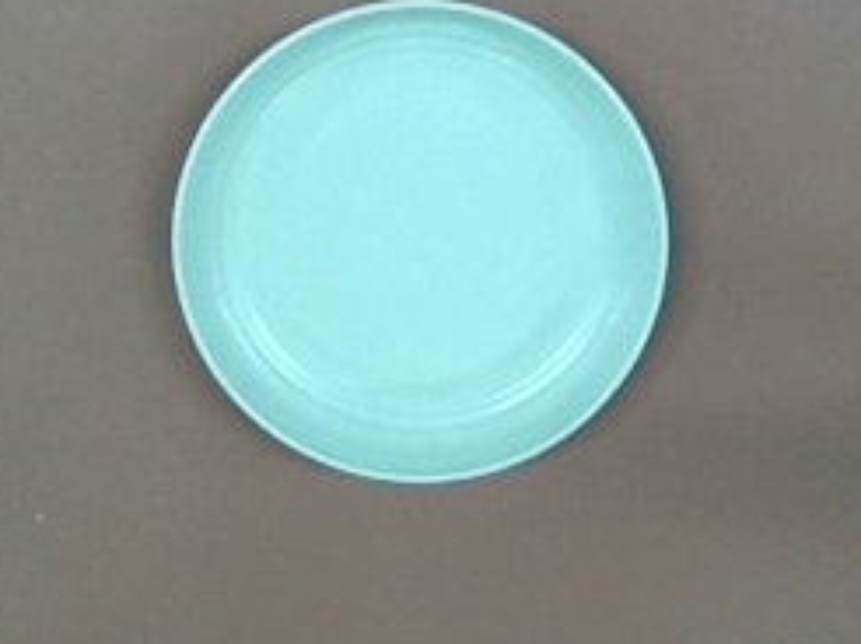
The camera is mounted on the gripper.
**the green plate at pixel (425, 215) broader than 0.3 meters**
No.

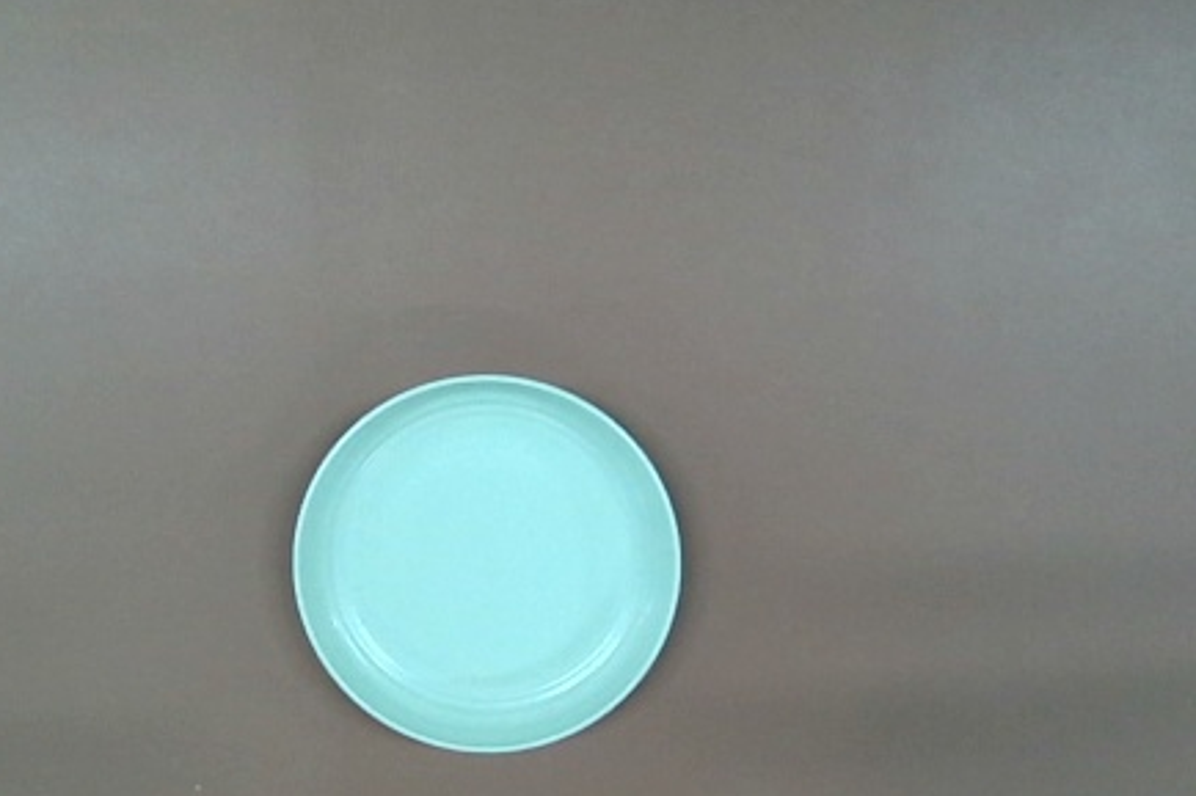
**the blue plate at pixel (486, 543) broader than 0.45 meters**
No.

